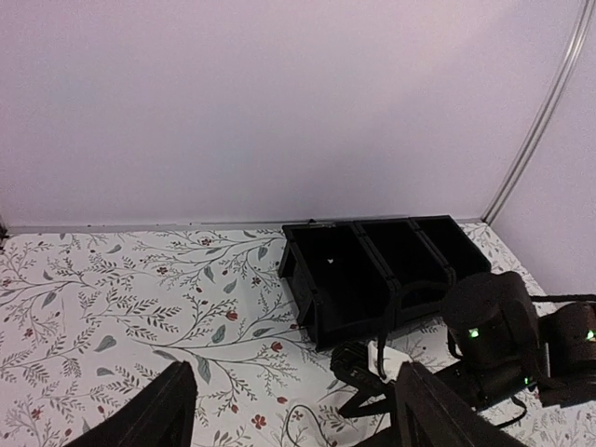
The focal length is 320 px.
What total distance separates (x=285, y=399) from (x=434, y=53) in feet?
1.88

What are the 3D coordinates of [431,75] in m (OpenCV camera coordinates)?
(0.241, -0.253, 0.487)

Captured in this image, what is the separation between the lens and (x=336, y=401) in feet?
1.13

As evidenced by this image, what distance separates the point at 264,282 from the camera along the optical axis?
471mm

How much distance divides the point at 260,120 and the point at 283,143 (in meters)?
0.06

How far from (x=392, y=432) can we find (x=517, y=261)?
66.5cm

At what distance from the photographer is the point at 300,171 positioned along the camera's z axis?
552mm

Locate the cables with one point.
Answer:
[318, 423]

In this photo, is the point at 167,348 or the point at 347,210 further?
the point at 347,210

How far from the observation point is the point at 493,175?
0.72 m

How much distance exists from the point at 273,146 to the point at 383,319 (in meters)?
0.31

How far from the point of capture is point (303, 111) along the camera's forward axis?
47.7 cm

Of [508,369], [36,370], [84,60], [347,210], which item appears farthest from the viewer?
[347,210]

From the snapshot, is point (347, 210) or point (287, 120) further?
point (347, 210)

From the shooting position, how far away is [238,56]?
15.49 inches

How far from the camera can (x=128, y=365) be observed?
0.32 metres

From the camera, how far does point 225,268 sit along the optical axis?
47.5 cm

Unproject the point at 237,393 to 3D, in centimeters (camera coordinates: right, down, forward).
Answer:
(-6.8, 20.3, 32.8)
